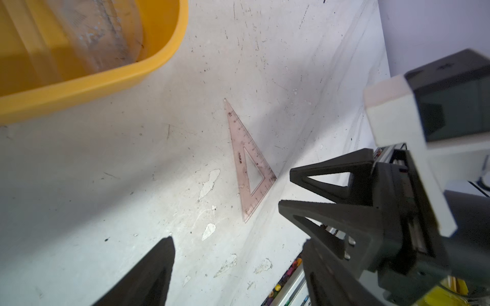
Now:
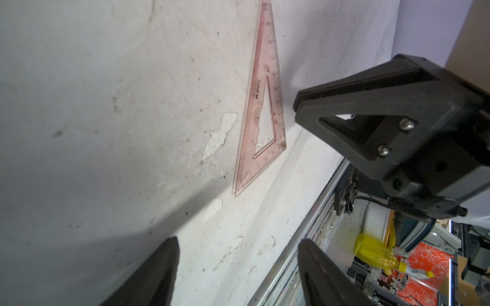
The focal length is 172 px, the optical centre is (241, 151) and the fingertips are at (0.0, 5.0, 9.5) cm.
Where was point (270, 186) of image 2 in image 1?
[257, 215]
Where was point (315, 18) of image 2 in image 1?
[276, 96]
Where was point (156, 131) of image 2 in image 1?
[171, 186]
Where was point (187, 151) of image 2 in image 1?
[189, 195]
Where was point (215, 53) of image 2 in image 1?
[201, 141]
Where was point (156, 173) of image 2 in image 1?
[172, 208]
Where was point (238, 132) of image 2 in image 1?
[222, 180]
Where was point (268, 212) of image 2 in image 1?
[258, 236]
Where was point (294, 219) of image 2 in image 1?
[291, 245]
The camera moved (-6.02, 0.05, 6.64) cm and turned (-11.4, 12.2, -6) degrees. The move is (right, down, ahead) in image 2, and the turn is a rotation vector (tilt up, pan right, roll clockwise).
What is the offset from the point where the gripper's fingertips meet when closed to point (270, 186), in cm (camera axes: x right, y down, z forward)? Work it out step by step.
In image 1: (257, 215)
Lens distortion: small
With the camera's turn undone = (257, 215) rotated by (11.4, -12.2, 6) degrees = (216, 178)
Disparity in x = 216 - 270 = -54 px
Pixels from centre = 216 - 241 = -25 px
Depth = (focal length * move right - pixels from centre * move ahead) / disparity = (172 * (-6.02) - (-25) * 6.64) / (-54) = (-1035.44 - (-166)) / (-54) = -869.44 / (-54) = 16.1 cm
Right of the camera ≈ 2.8 cm
Down from the camera ≈ 3.1 cm
From the fingertips = (right, down, depth) - fingertips = (2.8, 3.1, 16.1) - (0.0, 5.0, 9.5) = (2.8, -1.9, 6.6) cm
Between the fingers? no
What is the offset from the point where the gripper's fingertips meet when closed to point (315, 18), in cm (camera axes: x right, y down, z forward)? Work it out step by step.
In image 1: (276, 96)
Lens distortion: small
With the camera's turn undone = (276, 96) rotated by (11.4, -12.2, 6) degrees = (248, 60)
Disparity in x = 248 - 315 = -67 px
Pixels from centre = 248 - 241 = 7 px
Depth = (focal length * move right - pixels from centre * move ahead) / disparity = (172 * (-6.02) - 7 * 6.64) / (-67) = (-1035.44 - 46.48) / (-67) = -1081.92 / (-67) = 16.1 cm
Right of the camera ≈ 7.0 cm
Down from the camera ≈ -11.7 cm
From the fingertips = (right, down, depth) - fingertips = (7.0, -11.7, 16.1) - (0.0, 5.0, 9.5) = (7.0, -16.7, 6.6) cm
Between the fingers? no
